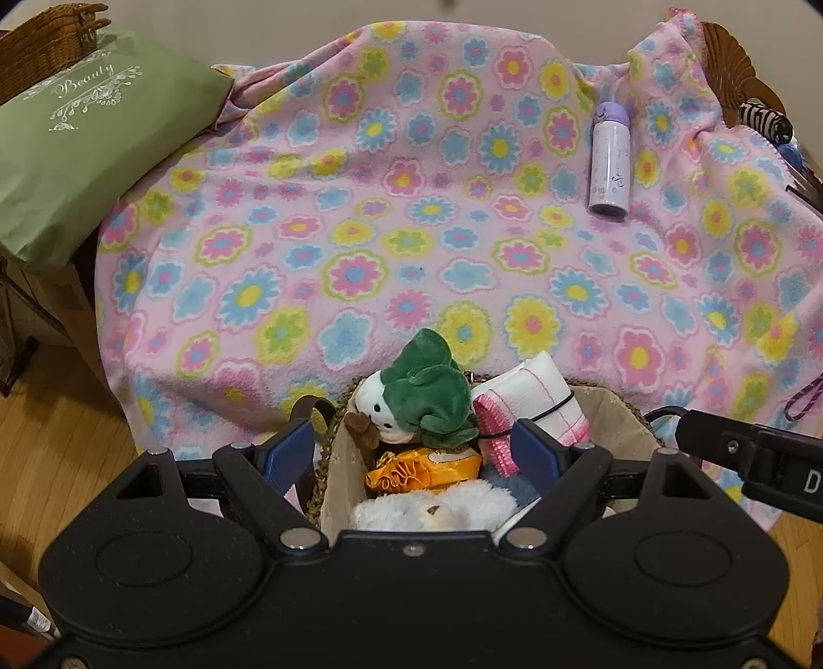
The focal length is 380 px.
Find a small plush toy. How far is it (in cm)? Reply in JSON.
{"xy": [418, 398], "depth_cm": 24.8}
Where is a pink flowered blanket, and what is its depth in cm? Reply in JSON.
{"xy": [392, 182], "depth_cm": 53.2}
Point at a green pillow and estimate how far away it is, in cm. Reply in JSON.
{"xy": [164, 96], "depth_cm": 37.4}
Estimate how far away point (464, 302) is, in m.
0.34
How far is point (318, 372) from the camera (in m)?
0.31
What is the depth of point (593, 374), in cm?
31.3
